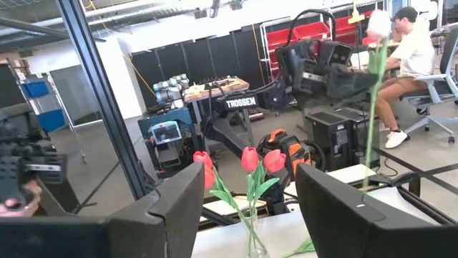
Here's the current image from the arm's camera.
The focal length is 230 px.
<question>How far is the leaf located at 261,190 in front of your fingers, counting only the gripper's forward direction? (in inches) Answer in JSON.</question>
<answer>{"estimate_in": 12.5}</answer>
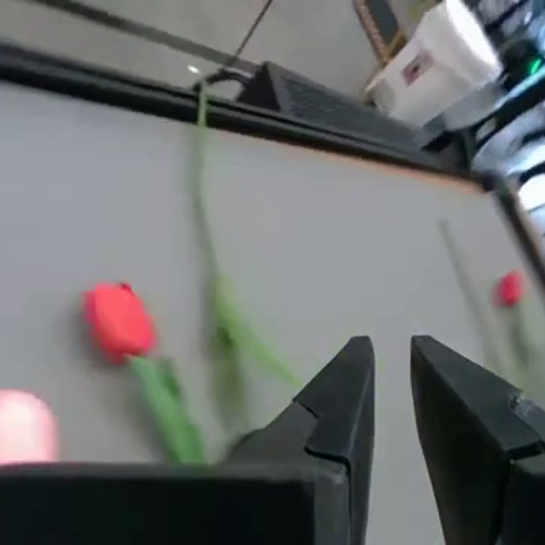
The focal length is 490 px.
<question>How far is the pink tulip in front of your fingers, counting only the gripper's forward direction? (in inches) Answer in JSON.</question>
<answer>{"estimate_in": 3.3}</answer>
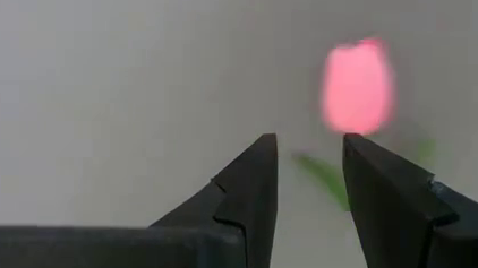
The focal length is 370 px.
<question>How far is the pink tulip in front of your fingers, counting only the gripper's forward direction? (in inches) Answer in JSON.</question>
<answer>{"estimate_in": 3.3}</answer>
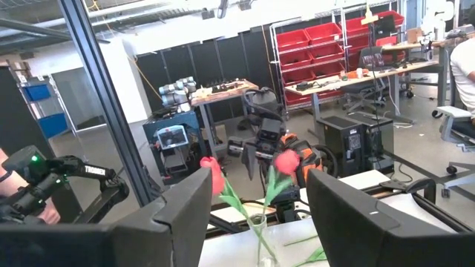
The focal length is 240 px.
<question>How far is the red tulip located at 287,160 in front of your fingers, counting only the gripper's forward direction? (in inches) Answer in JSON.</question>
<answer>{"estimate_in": 15.5}</answer>
